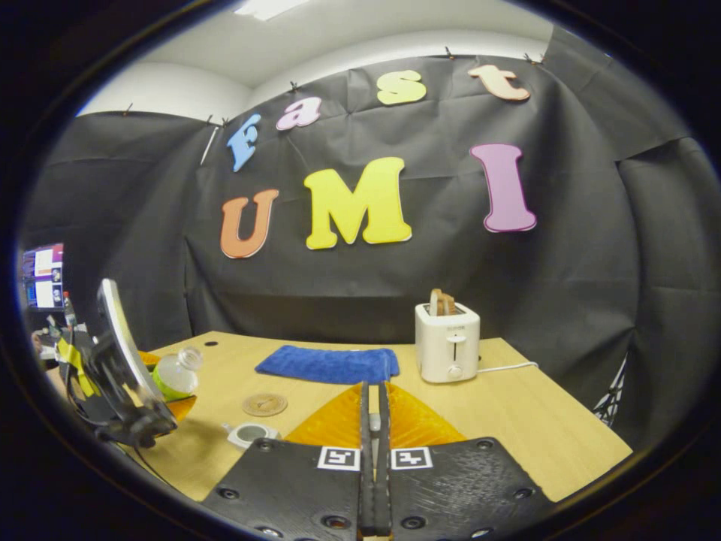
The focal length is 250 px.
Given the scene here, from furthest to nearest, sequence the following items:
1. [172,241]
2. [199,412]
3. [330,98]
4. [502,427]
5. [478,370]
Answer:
1. [172,241]
2. [330,98]
3. [478,370]
4. [199,412]
5. [502,427]

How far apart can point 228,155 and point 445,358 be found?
4.557ft

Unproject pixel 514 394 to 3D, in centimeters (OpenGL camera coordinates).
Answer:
(28.8, -26.7, -32.9)

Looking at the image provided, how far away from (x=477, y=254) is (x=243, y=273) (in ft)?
2.718

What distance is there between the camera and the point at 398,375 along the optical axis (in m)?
0.511

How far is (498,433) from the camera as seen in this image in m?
0.236

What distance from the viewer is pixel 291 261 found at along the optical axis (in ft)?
2.650

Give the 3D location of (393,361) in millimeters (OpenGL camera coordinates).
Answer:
(80, -258, -563)

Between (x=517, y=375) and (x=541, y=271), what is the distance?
32.5 centimetres

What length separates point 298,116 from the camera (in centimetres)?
87.4

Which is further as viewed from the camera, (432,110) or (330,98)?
(330,98)

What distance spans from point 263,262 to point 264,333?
0.307 metres

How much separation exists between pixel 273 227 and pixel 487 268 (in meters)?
0.733

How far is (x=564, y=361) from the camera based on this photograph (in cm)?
47.6

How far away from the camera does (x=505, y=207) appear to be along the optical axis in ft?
1.764

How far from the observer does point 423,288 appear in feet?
2.162

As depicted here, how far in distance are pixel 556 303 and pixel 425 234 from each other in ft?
1.471

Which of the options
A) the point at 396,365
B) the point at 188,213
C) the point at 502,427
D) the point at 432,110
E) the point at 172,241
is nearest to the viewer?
the point at 502,427

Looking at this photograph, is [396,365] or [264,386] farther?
[396,365]

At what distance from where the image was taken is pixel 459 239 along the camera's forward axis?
61.0 centimetres

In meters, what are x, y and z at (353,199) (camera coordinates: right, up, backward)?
(-0.025, 0.257, -0.742)

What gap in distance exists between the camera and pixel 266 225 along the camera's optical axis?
857mm

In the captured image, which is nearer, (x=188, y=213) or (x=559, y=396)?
(x=559, y=396)
